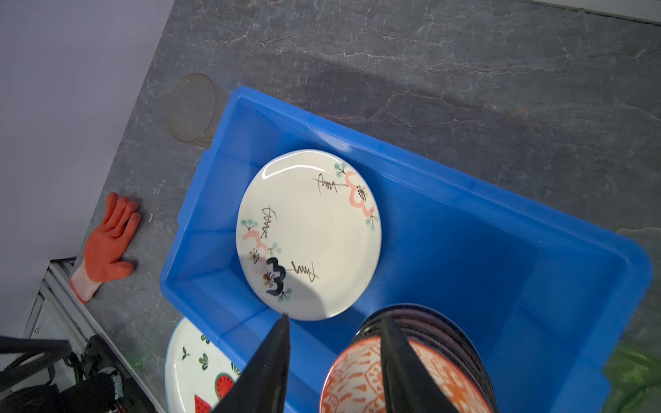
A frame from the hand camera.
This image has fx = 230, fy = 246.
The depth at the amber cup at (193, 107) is 289 mm.
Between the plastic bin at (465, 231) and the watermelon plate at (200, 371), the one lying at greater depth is the watermelon plate.
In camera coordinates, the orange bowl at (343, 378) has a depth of 162 mm.
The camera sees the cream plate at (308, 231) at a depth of 303 mm.
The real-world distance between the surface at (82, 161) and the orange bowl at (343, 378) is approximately 641 mm.
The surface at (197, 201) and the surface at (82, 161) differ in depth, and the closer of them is the surface at (197, 201).
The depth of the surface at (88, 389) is 376 mm.
